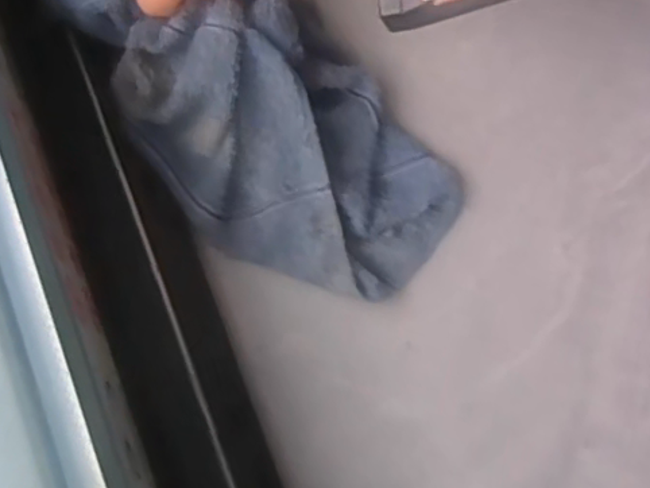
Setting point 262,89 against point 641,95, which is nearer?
point 262,89

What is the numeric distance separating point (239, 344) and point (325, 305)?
5.4 centimetres

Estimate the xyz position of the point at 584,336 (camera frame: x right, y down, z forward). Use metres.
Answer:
(0.147, 0.052, 0.438)

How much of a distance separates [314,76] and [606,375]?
0.235m

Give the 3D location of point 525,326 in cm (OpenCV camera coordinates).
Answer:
(11.3, 4.7, 43.5)

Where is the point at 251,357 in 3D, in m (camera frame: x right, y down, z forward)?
(-0.041, 0.063, 0.414)

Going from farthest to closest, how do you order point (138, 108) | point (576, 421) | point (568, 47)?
point (568, 47) > point (576, 421) > point (138, 108)

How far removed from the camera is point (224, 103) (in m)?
0.392

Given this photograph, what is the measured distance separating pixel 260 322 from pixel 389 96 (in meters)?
0.155

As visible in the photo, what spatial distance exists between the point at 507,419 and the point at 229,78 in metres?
0.240

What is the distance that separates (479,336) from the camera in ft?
1.408

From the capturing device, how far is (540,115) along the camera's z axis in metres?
0.462

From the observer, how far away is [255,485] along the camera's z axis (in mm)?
396

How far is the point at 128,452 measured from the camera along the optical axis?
1.081 feet

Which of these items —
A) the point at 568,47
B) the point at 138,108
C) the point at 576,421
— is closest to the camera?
the point at 138,108

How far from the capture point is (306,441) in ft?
1.343

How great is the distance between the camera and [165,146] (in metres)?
0.411

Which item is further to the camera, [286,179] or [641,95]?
[641,95]

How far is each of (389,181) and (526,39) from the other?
128 mm

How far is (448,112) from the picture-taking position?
455mm

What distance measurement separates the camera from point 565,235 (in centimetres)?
44.8

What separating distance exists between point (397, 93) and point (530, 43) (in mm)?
91

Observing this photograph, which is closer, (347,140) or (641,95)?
(347,140)
